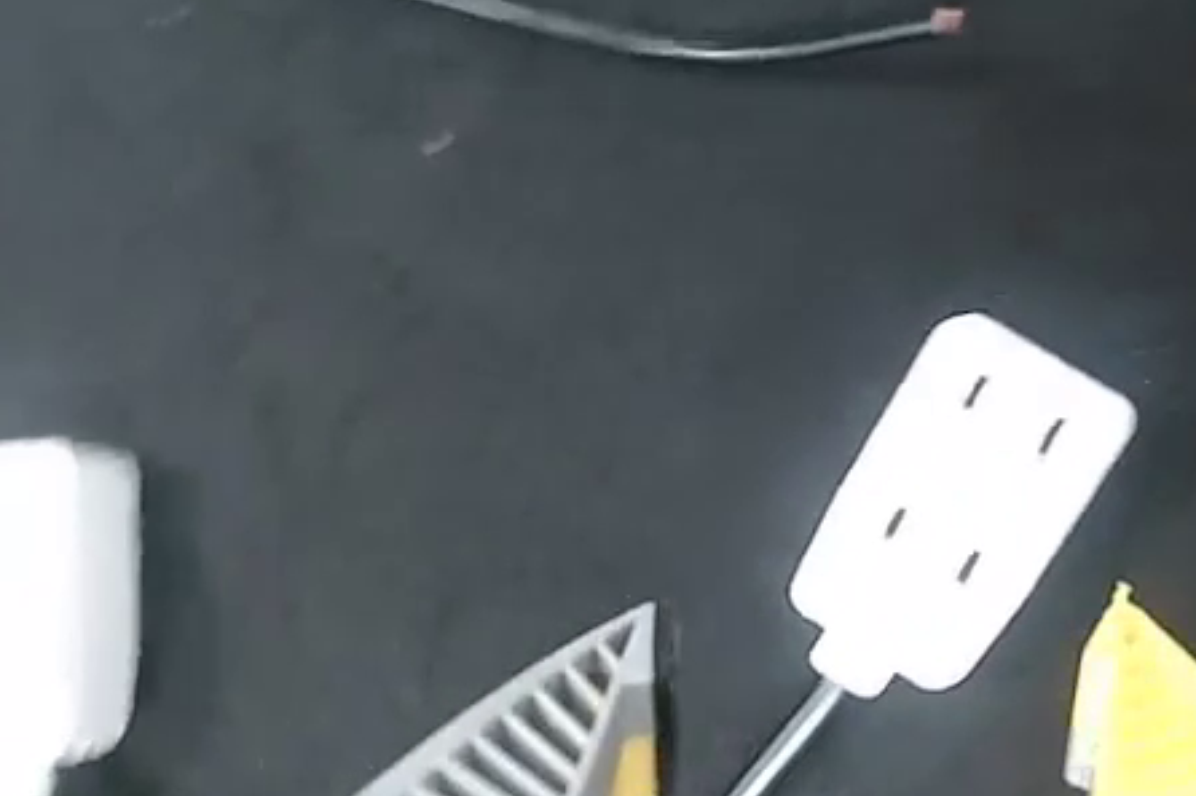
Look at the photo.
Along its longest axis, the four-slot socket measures 6 cm.
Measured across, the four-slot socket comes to 3 cm.
